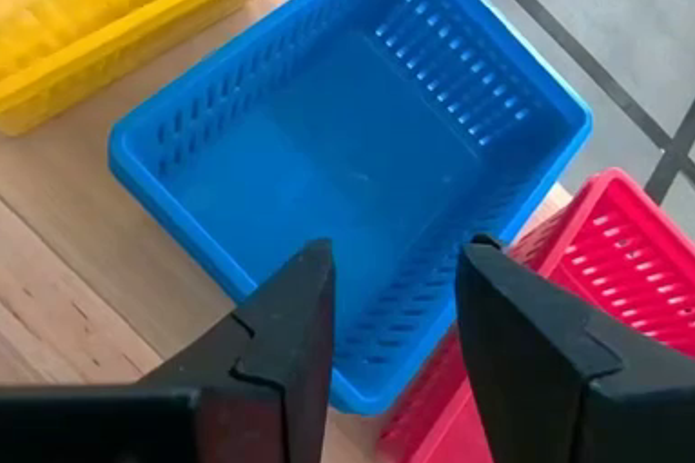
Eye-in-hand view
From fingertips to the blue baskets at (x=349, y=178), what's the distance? Approximately 15cm
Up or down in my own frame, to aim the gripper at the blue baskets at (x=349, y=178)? Down
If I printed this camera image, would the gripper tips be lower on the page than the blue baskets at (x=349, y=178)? Yes
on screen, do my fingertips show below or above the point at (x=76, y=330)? Above
